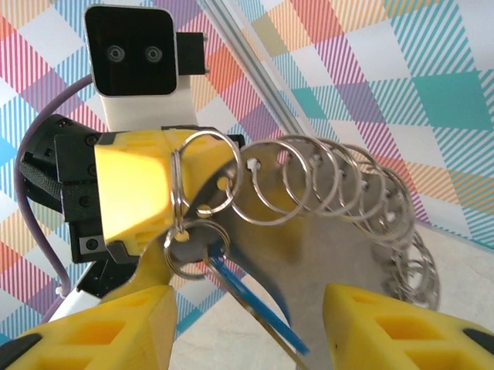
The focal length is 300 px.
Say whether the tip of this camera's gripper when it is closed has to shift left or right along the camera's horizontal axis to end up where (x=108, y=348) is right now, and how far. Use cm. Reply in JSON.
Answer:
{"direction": "left", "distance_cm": 2.8}

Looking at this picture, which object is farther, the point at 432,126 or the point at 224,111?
the point at 224,111

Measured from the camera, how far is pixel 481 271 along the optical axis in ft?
1.667

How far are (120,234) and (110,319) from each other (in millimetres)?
32

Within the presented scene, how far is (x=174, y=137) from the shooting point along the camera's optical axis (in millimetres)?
121

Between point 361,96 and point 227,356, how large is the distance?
61.8 cm

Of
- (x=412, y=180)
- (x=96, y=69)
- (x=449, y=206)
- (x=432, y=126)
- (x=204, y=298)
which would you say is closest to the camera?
(x=96, y=69)

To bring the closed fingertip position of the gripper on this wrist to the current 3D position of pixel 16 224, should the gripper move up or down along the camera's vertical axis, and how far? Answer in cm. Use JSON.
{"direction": "down", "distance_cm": 5.3}

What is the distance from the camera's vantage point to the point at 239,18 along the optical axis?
0.695 meters

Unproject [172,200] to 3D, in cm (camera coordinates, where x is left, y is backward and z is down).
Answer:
(2.0, -8.6, 0.4)

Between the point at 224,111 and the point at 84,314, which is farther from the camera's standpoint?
the point at 224,111

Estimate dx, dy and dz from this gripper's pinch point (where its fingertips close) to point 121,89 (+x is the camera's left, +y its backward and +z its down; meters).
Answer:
(0.064, -0.060, -0.084)

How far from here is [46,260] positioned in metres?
0.724

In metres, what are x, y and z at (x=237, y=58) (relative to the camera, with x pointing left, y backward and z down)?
(0.015, -0.767, -0.325)

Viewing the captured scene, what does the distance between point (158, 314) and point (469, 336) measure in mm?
70

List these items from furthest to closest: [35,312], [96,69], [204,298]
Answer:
1. [204,298]
2. [35,312]
3. [96,69]

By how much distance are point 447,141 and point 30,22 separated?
0.801 meters

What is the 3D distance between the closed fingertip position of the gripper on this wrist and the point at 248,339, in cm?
67.1

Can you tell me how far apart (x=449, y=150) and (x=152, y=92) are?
1.566ft

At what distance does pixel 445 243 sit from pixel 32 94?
89.7cm

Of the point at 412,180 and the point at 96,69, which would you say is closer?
the point at 96,69

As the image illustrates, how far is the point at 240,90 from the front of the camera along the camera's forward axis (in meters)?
0.793

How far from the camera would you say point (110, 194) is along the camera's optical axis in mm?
99

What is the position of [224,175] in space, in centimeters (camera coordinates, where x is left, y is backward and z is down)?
(0.6, -9.4, -0.3)

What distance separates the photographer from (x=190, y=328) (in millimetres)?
826

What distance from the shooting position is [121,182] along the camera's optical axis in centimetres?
9.6

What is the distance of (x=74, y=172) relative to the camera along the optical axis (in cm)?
14.7
